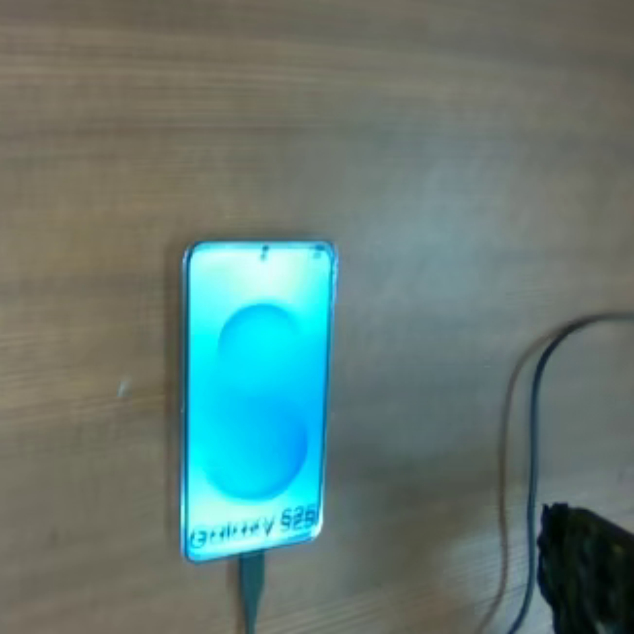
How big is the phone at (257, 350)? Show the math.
Actual size ~ 14.5 cm
Edges: (256, 550), (259, 242)
Apparent size = sqrt((259 - 256)**2 + (550 - 242)**2) = 308 px
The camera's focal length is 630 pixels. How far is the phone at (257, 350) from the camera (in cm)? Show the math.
Depth = focal length * actual size / apparent size = 630 * 14.5 / 308 = 29.7 cm
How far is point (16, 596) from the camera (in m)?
0.265
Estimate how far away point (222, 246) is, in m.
0.265
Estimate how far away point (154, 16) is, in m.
0.245
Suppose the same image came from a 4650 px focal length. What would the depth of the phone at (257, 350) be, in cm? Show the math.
Depth = focal length * actual size / apparent size = 4650 * 14.5 / 308 = 218.9 cm
